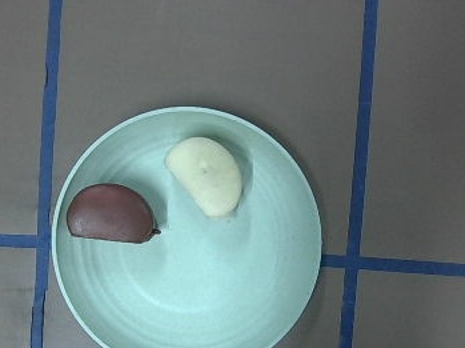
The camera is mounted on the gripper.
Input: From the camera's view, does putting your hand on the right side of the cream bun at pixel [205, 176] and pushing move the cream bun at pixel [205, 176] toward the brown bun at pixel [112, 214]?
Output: Yes
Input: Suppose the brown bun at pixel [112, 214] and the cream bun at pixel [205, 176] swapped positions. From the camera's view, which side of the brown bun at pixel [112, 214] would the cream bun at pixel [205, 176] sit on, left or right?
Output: Left
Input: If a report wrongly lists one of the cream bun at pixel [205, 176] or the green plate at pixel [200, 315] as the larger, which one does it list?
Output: The cream bun
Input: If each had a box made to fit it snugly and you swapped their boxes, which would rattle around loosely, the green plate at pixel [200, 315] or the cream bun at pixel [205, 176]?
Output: The cream bun
